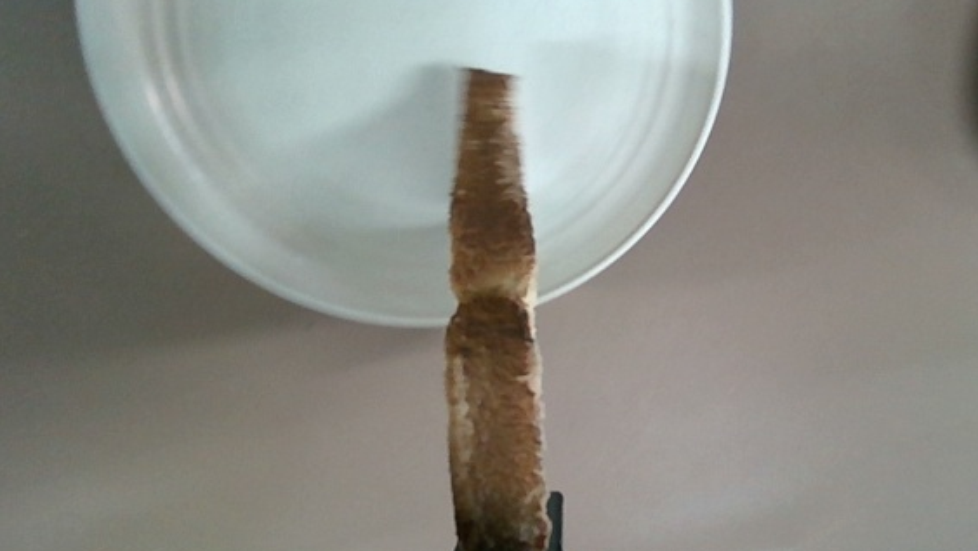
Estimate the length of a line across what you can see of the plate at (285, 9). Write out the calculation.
Real span ≈ 20.1 cm
Edge pixels: (94, 88), (721, 88)
Span in the image = 721 − 94 = 627 px
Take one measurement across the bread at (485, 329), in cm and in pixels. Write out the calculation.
Real span ≈ 1.6 cm
Edge pixels: (446, 331), (533, 327)
Span in the image = √((533 − 446)² + (331 − 327)²) = 87 px
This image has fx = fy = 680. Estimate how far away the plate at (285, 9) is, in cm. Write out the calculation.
Depth = focal length × real span ÷ span in the image = 680 × 20.1 ÷ 627 = 21.8 cm
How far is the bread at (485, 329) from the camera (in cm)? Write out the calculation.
Depth = focal length × real span ÷ span in the image = 680 × 1.6 ÷ 87 = 12.5 cm
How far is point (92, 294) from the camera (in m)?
0.261
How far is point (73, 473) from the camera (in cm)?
30.7
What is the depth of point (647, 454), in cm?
38.6
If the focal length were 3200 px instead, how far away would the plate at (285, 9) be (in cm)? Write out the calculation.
Depth = focal length × real span ÷ span in the image = 3200 × 20.1 ÷ 627 = 102.6 cm
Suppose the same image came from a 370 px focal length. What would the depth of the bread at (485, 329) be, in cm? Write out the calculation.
Depth = focal length × real span ÷ span in the image = 370 × 1.6 ÷ 87 = 6.8 cm
